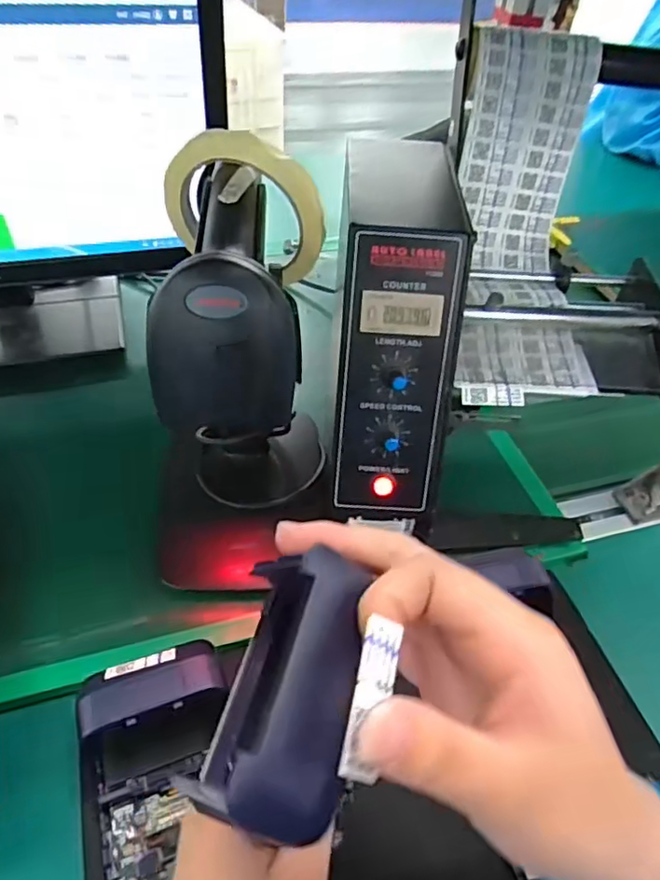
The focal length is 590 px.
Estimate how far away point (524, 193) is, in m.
0.37
